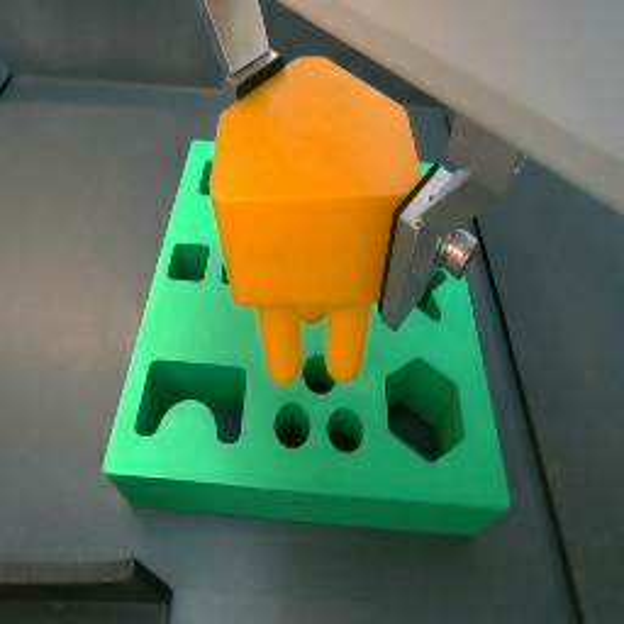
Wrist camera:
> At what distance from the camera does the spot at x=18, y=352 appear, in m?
0.292 meters
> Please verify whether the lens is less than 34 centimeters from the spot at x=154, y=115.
No
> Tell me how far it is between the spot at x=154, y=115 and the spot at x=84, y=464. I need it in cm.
30.9 centimeters
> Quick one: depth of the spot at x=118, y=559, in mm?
232 millimeters
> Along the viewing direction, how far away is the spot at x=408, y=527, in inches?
9.6 inches
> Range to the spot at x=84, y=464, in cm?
25.6 centimeters
